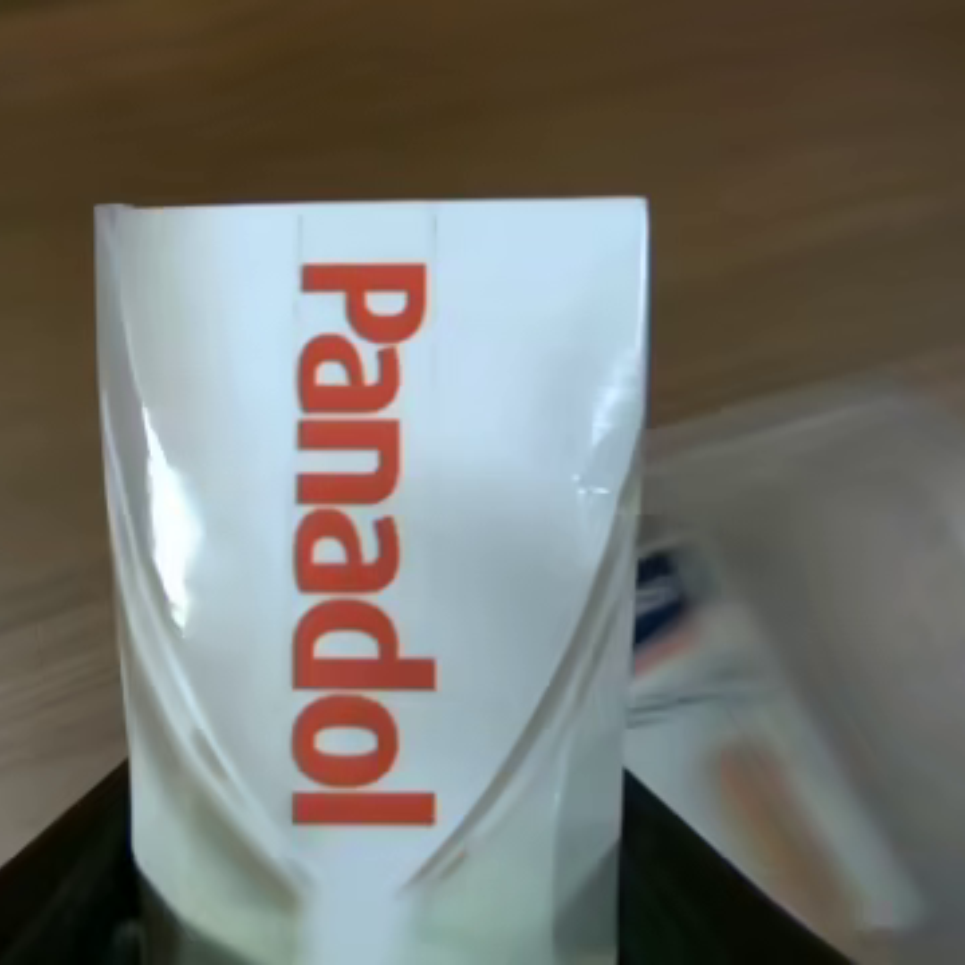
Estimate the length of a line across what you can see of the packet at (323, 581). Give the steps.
Physical span ≈ 4.6 cm
Edge pixels: (119, 581), (631, 581)
Apparent span = 631 - 119 = 512 px
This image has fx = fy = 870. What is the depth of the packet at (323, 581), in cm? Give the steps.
Depth = focal length × physical span / apparent span = 870 × 4.6 / 512 = 7.8 cm
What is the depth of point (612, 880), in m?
0.07
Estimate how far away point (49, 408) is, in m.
0.28
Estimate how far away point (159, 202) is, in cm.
31.2
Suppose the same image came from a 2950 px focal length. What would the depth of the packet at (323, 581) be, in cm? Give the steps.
Depth = focal length × physical span / apparent span = 2950 × 4.6 / 512 = 26.5 cm
